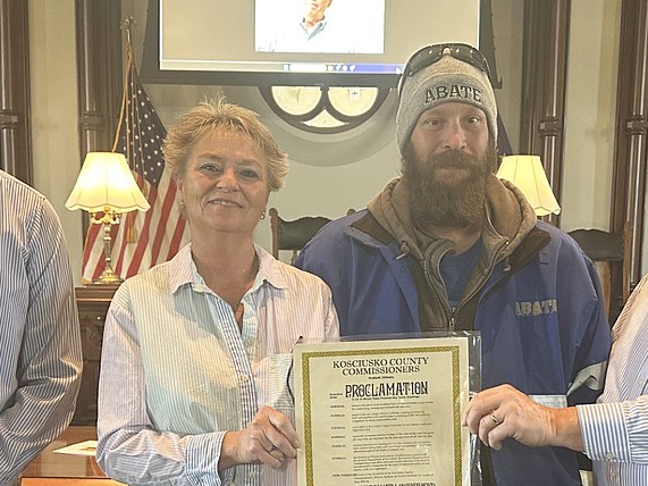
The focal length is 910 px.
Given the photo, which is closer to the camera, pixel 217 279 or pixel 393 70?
pixel 217 279

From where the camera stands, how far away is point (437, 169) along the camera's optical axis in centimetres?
162

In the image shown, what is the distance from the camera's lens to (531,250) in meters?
1.59

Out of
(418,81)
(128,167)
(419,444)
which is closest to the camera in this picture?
(419,444)

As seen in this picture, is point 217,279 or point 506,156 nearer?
point 217,279

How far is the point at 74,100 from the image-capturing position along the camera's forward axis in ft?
18.9

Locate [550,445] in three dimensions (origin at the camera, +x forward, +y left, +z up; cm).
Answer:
(147, -37, -33)

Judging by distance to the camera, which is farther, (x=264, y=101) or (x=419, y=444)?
(x=264, y=101)

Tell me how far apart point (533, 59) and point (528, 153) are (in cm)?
57

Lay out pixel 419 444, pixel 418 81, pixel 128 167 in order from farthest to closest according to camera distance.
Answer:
pixel 128 167
pixel 418 81
pixel 419 444

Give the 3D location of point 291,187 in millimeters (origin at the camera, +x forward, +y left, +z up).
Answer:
(5895, 215, 350)

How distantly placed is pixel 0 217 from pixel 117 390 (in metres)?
0.42

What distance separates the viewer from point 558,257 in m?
1.62

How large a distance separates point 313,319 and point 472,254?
31 centimetres

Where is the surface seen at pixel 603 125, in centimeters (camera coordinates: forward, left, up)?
(581, -173, 72)

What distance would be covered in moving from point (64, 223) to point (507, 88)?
2948 millimetres

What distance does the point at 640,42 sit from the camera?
5.63 m

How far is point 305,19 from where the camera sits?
5542mm

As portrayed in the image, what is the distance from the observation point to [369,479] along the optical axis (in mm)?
1414

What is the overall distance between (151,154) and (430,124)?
4.10m

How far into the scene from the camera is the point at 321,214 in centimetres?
590

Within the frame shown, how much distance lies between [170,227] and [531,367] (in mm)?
4278

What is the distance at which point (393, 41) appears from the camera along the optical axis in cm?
557
